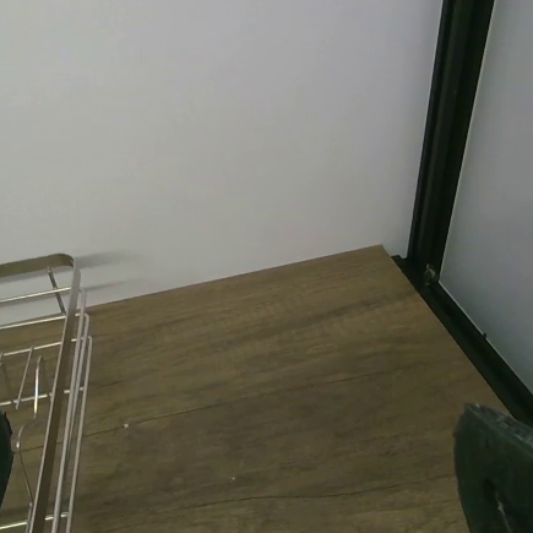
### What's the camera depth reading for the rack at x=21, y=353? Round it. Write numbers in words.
Forty-nine centimetres

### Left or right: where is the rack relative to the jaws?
Left

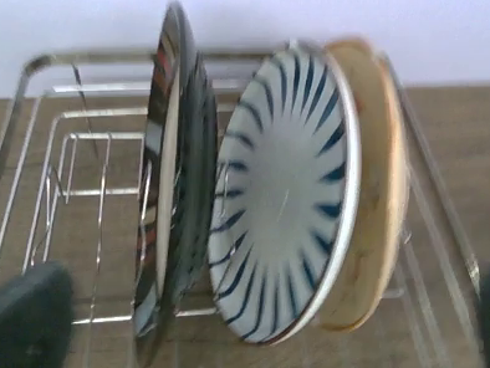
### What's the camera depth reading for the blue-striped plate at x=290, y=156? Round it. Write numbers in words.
Thirty-four centimetres

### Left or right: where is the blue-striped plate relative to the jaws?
Right

